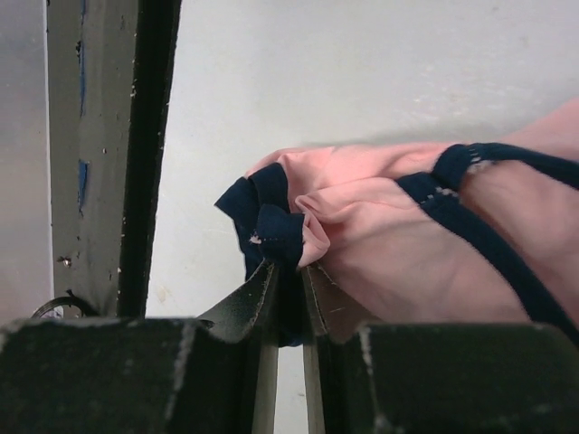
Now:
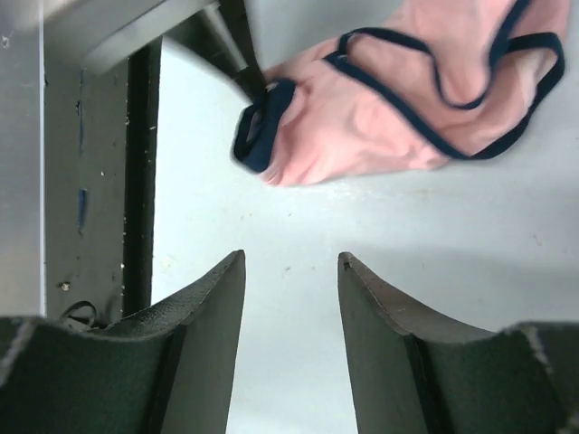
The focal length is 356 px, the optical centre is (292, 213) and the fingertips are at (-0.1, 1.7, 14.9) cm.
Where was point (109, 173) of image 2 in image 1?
[111, 153]
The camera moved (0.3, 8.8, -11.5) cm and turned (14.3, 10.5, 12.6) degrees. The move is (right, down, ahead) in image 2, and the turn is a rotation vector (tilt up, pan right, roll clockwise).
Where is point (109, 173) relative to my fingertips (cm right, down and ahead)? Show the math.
Same point in image 1: (111, 153)
Lens distortion: small
Without the rotation = (111, 153) rotated by (-14.3, -10.5, -12.6) degrees = (19, 294)
Disparity in y = 294 − 173 = 121 px
Pixels from centre = 294 − 213 = 81 px
Depth = (focal length × move down − pixels from centre × move ahead) ÷ disparity = (356 × 8.8 − 81 × (-11.5)) ÷ 121 = (3132.8 − (-931.5)) ÷ 121 = 4064.3 ÷ 121 = 33.6 cm
Right of the camera = (x − centre x) × depth ÷ focal length = (109 − 292) × 33.6 ÷ 356 = -17.3 cm
Down from the camera = (y − centre y) × depth ÷ focal length = (173 − 213) × 33.6 ÷ 356 = -3.8 cm
Offset = (right, down, depth) − fingertips = (-17.3, -3.8, 33.6) − (-0.1, 1.7, 14.9) = (-17.2, -5.5, 18.7) cm
Would closing now pinch that exact spot? no
